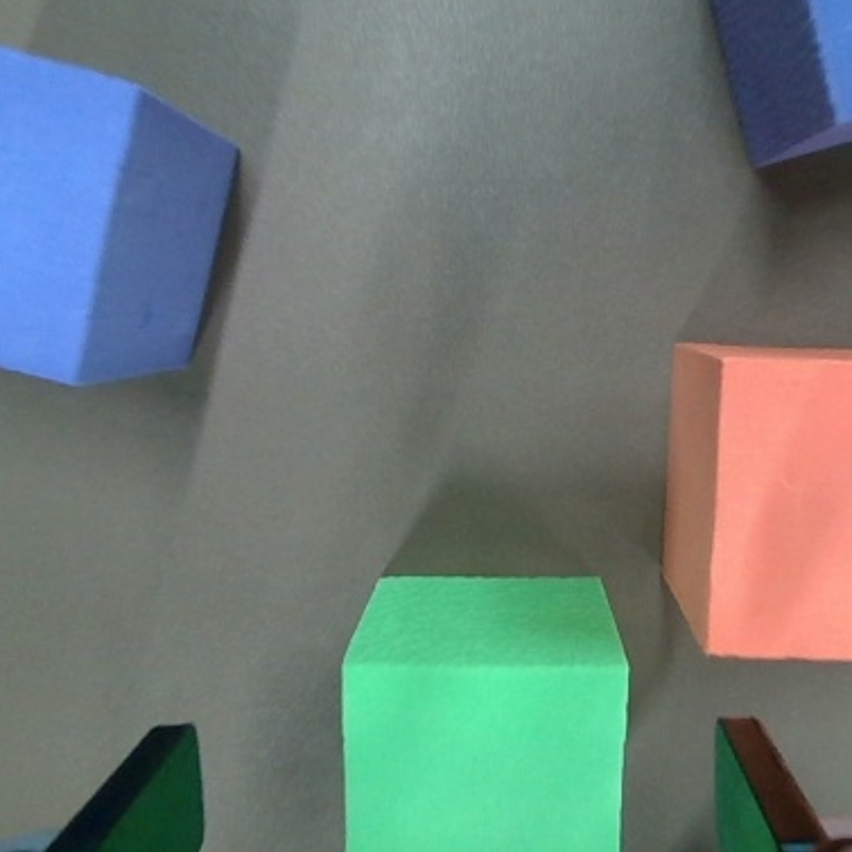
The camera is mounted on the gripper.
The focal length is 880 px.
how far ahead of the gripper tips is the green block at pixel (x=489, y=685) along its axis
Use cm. 1.7
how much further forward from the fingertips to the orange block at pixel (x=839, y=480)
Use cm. 1.7
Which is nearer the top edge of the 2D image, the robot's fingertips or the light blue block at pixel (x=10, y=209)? the light blue block at pixel (x=10, y=209)
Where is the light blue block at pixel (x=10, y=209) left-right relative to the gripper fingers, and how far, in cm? left: 8.8
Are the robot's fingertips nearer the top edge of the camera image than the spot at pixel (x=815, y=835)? yes
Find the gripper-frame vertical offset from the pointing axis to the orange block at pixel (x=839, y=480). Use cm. up: 4.5
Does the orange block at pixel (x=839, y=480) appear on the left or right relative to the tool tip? right
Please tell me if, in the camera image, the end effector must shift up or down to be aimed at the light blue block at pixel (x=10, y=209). up
